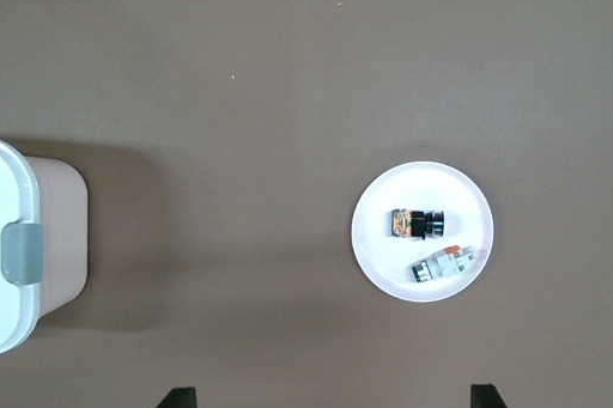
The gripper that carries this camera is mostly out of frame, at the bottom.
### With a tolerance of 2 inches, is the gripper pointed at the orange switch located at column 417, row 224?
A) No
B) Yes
A)

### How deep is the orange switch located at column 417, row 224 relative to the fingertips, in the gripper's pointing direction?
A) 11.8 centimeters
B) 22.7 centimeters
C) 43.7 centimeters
C)

